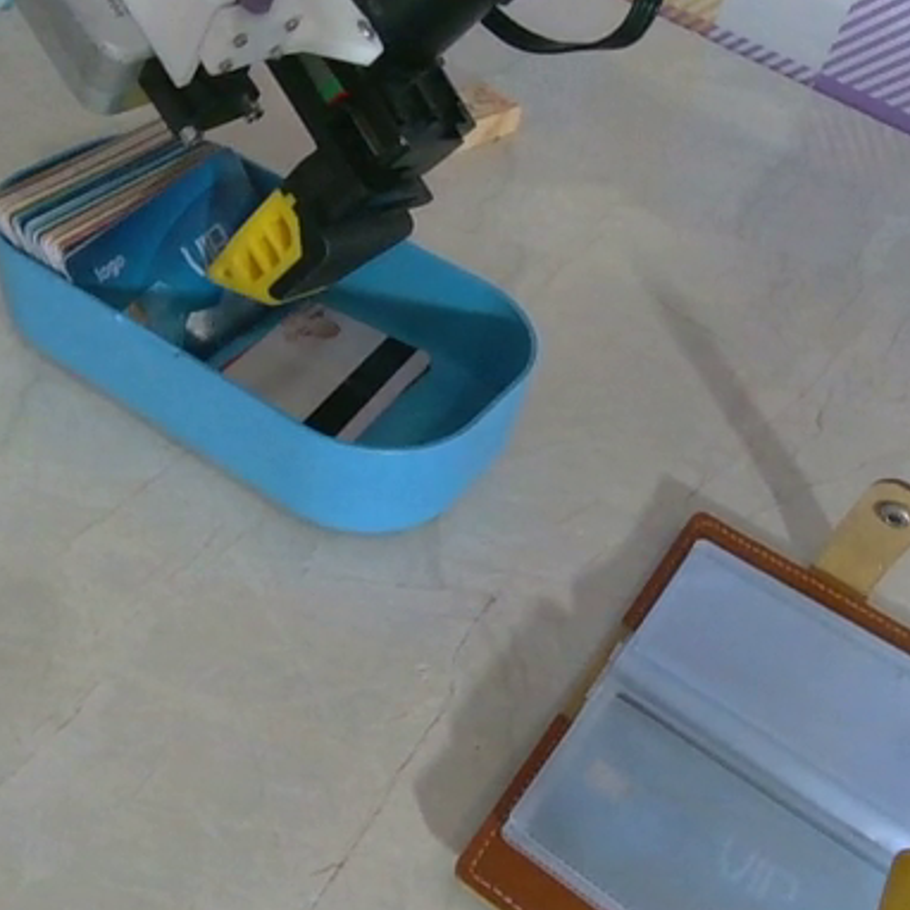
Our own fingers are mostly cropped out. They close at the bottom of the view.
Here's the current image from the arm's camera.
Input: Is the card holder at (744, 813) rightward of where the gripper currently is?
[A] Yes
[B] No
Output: [A] Yes
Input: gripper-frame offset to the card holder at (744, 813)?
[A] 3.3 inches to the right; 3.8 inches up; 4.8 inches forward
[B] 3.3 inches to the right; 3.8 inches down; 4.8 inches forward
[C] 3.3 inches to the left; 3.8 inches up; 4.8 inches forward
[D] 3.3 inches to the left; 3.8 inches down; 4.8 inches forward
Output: [B] 3.3 inches to the right; 3.8 inches down; 4.8 inches forward
